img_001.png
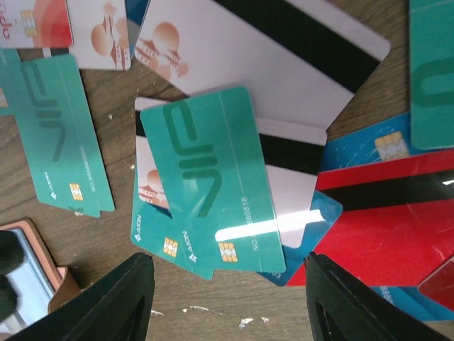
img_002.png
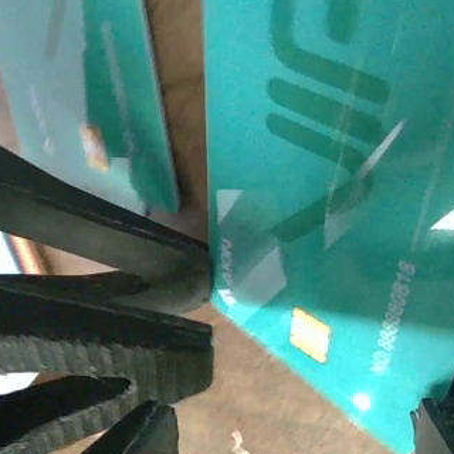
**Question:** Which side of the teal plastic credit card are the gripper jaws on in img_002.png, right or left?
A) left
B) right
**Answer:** A) left

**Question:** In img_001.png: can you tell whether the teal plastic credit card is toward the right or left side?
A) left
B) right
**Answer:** A) left

